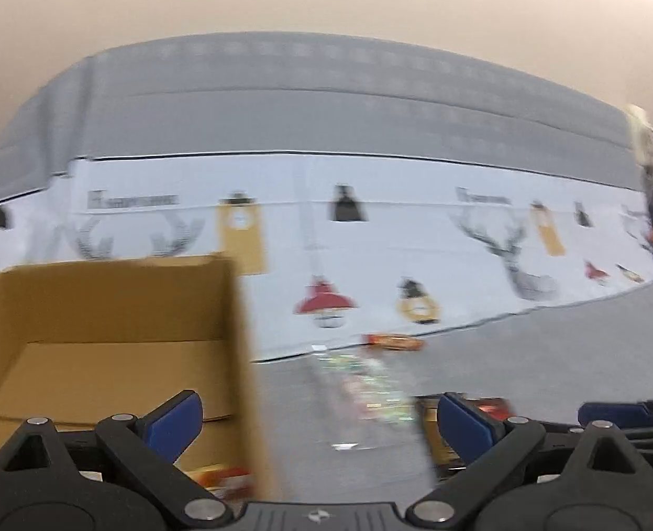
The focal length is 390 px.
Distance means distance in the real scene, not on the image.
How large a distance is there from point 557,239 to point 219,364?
0.714 m

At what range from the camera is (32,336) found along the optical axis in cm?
36.5

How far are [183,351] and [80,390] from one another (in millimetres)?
125

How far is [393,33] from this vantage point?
769 millimetres

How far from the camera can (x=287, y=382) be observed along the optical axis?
42.0 centimetres

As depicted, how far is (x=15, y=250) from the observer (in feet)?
1.299

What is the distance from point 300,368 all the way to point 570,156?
83.4 cm

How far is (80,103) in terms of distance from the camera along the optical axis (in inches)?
20.63

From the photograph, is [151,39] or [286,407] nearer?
[286,407]

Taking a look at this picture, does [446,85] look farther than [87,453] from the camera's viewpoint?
Yes

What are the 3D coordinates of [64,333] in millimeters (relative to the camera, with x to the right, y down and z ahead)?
(-308, 72, 376)

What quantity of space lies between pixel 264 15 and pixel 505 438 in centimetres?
87.0

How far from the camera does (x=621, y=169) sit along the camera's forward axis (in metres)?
0.862

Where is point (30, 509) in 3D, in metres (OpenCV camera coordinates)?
(-0.053, 0.042, 0.043)

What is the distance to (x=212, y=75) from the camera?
1.957ft

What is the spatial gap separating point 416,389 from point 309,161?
0.389 meters

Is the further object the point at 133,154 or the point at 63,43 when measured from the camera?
the point at 63,43

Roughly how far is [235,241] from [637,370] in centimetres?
63.3

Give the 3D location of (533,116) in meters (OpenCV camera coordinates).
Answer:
(0.482, -0.360, 0.775)

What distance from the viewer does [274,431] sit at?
0.351m

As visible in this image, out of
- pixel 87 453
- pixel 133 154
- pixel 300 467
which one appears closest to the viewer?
pixel 87 453

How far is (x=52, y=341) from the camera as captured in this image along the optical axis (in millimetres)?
375

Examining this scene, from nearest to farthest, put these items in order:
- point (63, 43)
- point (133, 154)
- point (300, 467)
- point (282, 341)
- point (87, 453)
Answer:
point (87, 453) < point (300, 467) < point (282, 341) < point (133, 154) < point (63, 43)
